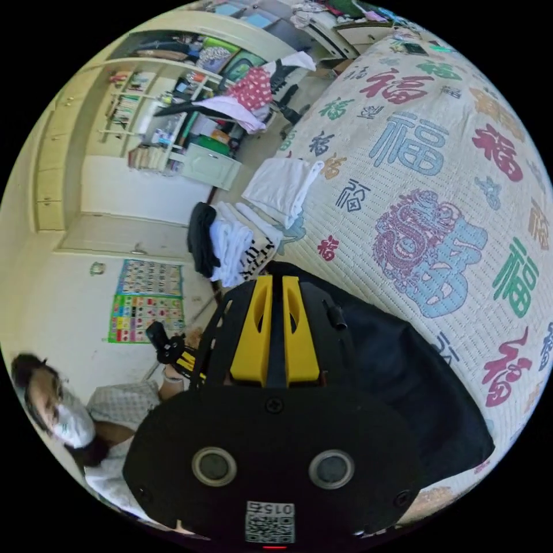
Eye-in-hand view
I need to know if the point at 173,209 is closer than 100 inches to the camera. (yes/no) Yes
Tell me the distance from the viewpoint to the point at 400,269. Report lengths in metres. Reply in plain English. Relative to the camera, the point at 400,269 sits at a depth of 0.206 metres.
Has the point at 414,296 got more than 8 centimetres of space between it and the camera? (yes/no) Yes
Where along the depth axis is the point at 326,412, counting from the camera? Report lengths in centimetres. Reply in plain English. In camera coordinates, the point at 326,412 has a depth of 4.2 centimetres.
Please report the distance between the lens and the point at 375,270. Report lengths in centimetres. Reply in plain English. From where the picture was taken, the point at 375,270 is about 23.5 centimetres away.
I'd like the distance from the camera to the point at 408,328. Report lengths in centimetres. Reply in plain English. From the lens, the point at 408,328 is about 17.7 centimetres away.
